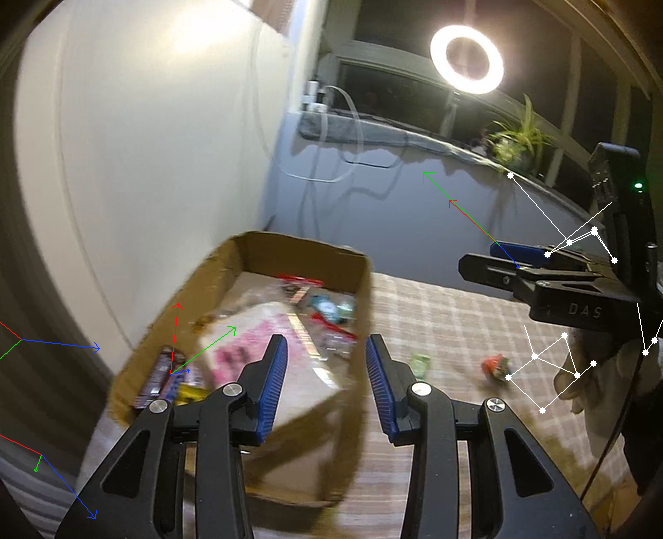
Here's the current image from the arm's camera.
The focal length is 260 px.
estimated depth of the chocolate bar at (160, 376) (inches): 6.1
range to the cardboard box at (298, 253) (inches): 12.2
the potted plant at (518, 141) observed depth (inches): 21.4
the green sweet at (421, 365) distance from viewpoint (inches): 9.9
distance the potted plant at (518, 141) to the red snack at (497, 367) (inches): 28.4
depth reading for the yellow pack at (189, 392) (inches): 6.3
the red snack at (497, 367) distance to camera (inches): 9.5
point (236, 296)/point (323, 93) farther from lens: point (323, 93)
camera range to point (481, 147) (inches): 42.3
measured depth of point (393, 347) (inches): 10.8
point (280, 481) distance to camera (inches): 5.6
